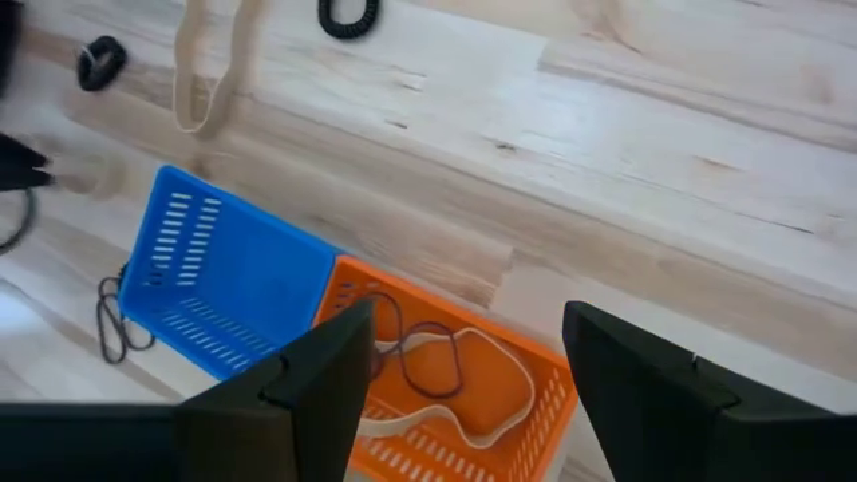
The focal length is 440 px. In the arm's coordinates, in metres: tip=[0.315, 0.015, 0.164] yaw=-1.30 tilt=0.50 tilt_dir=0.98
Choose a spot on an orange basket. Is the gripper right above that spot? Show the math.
Orange basket: pixel (426, 455)
Where the gripper would land: (541, 278)
Offset right in the image: about -0.069 m
Offset up in the image: about -0.113 m
Image right, in the arm's axes = (cos(yaw), sin(yaw)) = (cos(-1.30), sin(-1.30)) = (0.267, -0.964)
Image up, in the arm's axes = (-sin(yaw), cos(yaw)) = (0.964, 0.267)
Move = offset right * image right + offset up * image up = -0.069 * (0.267, -0.964) + (-0.113) * (0.964, 0.267) = (-0.127, 0.036) m
Target = tip + move = (0.315, 0.015) + (-0.127, 0.036) = (0.188, 0.051) m
Length of the move = sqrt((-0.127)^2 + 0.036^2) = 0.132 m
Lined up (within 0.02 m)? 0.132 >= 0.02, so no
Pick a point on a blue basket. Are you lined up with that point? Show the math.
Blue basket: pixel (224, 283)
Where the gripper would land: (541, 278)
Offset right in the image: about -0.247 m
Offset up in the image: about -0.010 m
Image right, in the arm's axes = (cos(yaw), sin(yaw)) = (cos(-1.30), sin(-1.30)) = (0.267, -0.964)
Image up, in the arm's axes = (-sin(yaw), cos(yaw)) = (0.964, 0.267)
Move = offset right * image right + offset up * image up = -0.247 * (0.267, -0.964) + (-0.010) * (0.964, 0.267) = (-0.076, 0.235) m
Target = tip + move = (0.315, 0.015) + (-0.076, 0.235) = (0.239, 0.250) m
Length of the move = sqrt((-0.076)^2 + 0.235^2) = 0.247 m
Lined up (within 0.02 m)? 0.247 >= 0.02, so no
